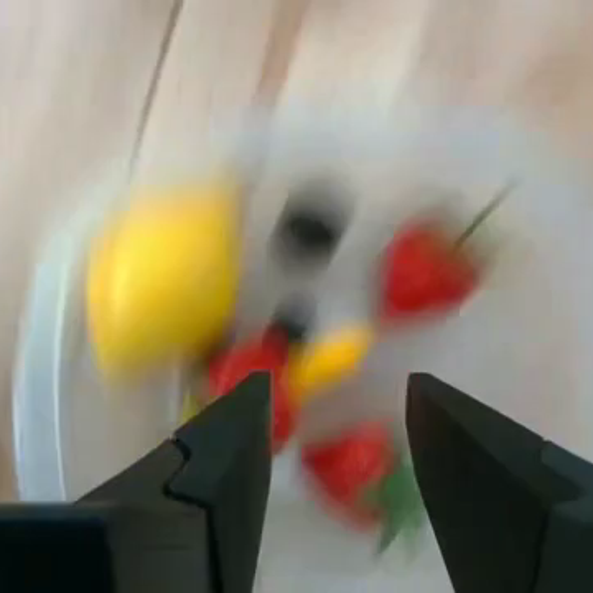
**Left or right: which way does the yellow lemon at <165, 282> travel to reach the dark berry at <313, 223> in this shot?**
Right.

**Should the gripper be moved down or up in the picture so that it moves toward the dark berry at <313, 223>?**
Up.

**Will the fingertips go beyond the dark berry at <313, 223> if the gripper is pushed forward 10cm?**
Yes.

